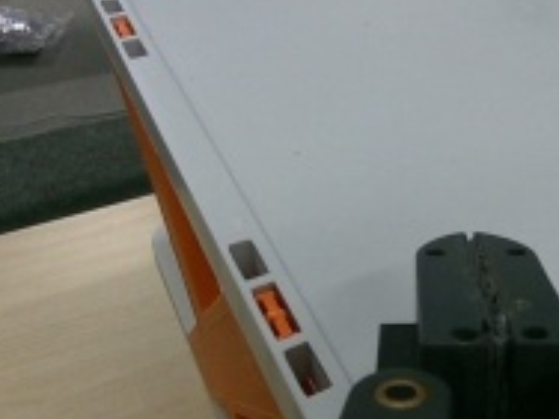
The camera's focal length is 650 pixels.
The estimated distance from the orange latch at (269, 313) to the spot at (90, 414) is 21.4 cm.
The orange latch at (269, 313) sits 11.2 cm from the camera.
The camera is separated from the spot at (105, 28) by 18.8 cm.
The extra depth of the spot at (60, 66) over the spot at (90, 414) is 143.4 cm.
The spot at (512, 206) sits 13.0 cm from the camera.
The depth of the spot at (84, 349) is 32.4 cm.
